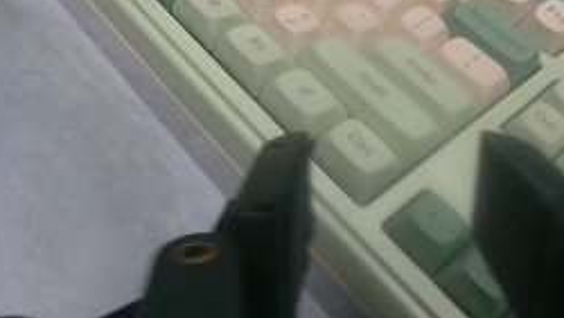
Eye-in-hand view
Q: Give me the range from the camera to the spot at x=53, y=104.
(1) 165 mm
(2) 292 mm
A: 1
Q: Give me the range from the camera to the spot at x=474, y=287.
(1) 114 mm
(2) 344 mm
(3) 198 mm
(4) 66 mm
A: 1
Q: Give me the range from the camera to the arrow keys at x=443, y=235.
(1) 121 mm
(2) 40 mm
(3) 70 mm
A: 1
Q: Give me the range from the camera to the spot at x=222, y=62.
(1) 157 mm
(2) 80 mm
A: 1
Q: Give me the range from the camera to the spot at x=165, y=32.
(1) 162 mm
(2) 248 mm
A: 1
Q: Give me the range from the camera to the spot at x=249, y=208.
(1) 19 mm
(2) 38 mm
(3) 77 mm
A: 3
